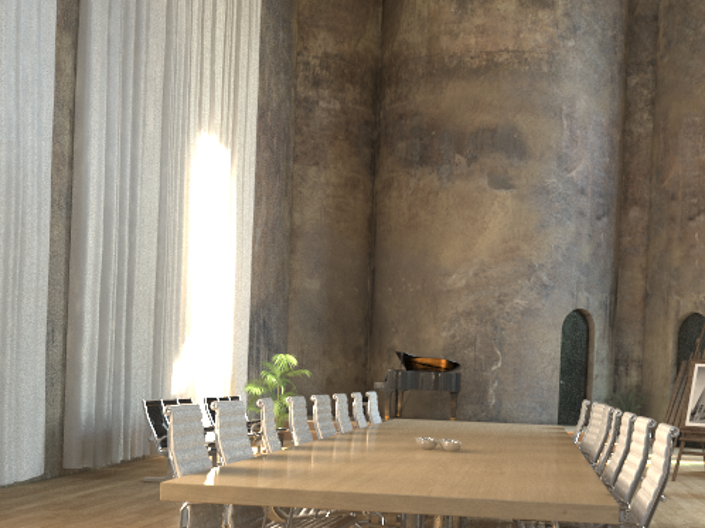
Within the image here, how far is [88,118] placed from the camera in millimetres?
13156

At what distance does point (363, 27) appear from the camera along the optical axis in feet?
85.0

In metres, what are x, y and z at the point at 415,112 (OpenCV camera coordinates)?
(1.24, -2.92, 24.88)

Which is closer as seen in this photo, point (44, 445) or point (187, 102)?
point (44, 445)

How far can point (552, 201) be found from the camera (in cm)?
2404

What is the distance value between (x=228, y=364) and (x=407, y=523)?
14.0 m

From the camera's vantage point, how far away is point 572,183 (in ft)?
79.5

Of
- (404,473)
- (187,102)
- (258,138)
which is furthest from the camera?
(258,138)

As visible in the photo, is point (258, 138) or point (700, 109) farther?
point (700, 109)

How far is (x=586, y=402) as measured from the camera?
10758 millimetres

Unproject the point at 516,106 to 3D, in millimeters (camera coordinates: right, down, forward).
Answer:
(3097, -2934, 24078)

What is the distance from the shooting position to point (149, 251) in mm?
15085

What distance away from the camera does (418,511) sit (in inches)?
166

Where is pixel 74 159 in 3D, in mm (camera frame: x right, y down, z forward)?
(-2873, -1063, 13131)

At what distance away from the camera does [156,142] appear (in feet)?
50.5

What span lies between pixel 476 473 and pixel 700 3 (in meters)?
21.0

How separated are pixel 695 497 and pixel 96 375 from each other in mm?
6558

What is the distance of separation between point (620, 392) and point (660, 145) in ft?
16.4

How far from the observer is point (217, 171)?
59.9 feet

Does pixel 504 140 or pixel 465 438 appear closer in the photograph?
pixel 465 438

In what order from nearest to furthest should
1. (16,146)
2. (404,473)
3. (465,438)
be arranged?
(404,473) → (465,438) → (16,146)

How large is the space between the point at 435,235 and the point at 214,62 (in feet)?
24.9

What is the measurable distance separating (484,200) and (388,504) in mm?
19989
